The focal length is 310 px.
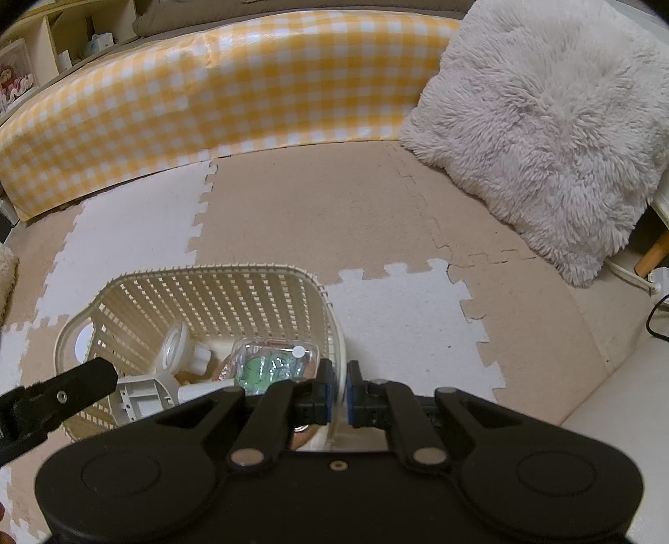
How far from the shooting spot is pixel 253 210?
0.378 meters

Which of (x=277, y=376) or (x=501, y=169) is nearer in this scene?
(x=277, y=376)

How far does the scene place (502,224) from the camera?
1.168 feet

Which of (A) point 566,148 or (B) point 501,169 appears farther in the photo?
(B) point 501,169

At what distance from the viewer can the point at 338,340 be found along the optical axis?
0.492ft

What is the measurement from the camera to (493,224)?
35.5 cm

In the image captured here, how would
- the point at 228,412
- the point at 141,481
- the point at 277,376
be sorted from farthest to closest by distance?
the point at 277,376
the point at 228,412
the point at 141,481

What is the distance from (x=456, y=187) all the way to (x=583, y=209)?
0.615 ft

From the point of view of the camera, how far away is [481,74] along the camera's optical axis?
282 millimetres

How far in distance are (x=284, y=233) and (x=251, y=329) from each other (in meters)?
0.138

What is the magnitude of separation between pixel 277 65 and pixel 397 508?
1.522 ft

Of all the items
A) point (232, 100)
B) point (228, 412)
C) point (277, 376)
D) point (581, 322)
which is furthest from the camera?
point (232, 100)

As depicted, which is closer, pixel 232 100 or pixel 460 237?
pixel 460 237

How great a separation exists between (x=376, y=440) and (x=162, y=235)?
1.161 feet

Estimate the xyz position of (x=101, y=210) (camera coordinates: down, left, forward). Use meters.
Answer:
(-0.138, 0.416, 0.408)

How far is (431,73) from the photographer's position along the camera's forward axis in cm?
37.7

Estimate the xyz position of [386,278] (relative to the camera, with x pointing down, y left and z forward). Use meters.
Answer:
(-0.011, -0.045, 0.309)

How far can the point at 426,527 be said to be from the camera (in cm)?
3.7

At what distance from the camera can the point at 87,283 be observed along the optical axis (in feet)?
1.040

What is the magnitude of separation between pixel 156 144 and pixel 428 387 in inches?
20.52

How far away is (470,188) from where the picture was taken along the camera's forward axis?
0.371m

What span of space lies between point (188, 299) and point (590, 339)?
15.65 inches

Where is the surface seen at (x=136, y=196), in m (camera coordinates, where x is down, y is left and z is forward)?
(-0.157, 0.341, 0.419)
